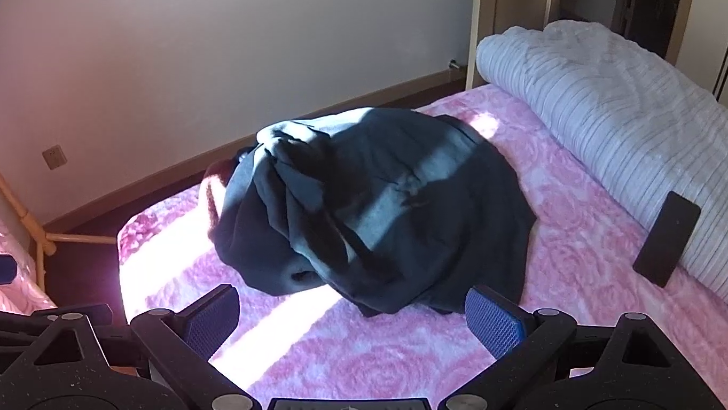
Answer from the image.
Input: If you ran np.fliplr on the photo, which side would the black phone appear on, right or left?
(a) right
(b) left
Output: b
Input: Select true or false: the black phone would be the shorter one if set beside the dark blue garment at x=396, y=208.
(a) true
(b) false
Output: a
Input: If a slot were just wide enough for the dark blue garment at x=396, y=208 to pass through, could the black phone pass through it too?
(a) no
(b) yes
Output: b
